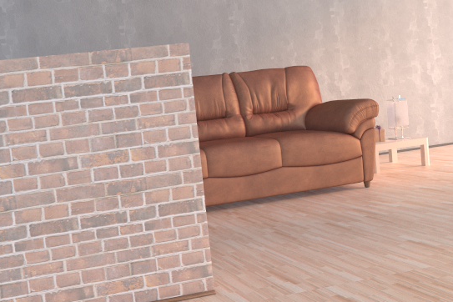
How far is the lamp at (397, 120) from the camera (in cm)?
645.9
